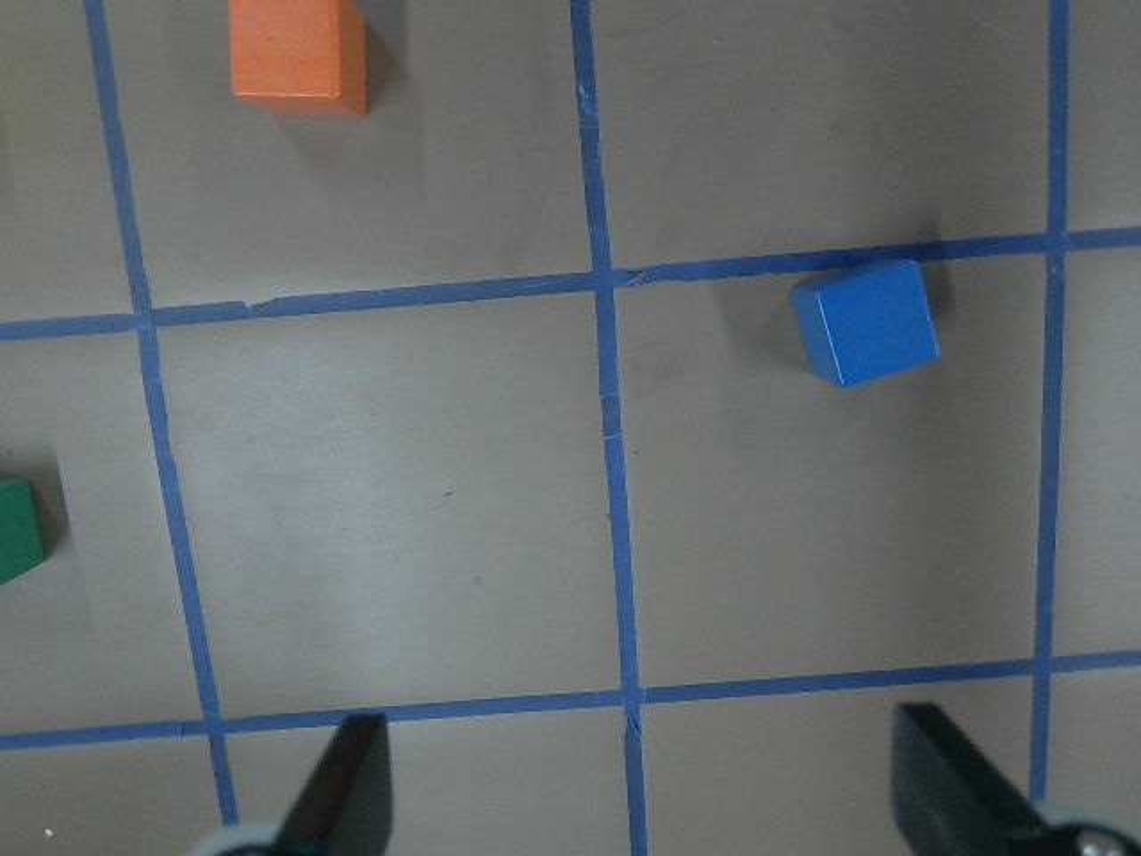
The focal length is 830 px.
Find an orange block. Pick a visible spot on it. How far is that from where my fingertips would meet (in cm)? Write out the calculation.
Where the fingertips would meet: at (635, 729), depth ~ 16.0 cm
Orange block: at (295, 49), depth ~ 36.6 cm
Forward = object depth - fingertip depth = 36.6 - 16.0 = 20.6 cm
Right of the fingertips ~ -13.5 cm
Down from the fingertips ~ -22.7 cm
Total distance = sqrt(forward**2 + right**2 + down**2) = sqrt(20.6**2 + (-13.5)**2 + (-22.7)**2) = 33.5 cm
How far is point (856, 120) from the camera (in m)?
0.416
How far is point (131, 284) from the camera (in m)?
0.433
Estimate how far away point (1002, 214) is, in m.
0.425
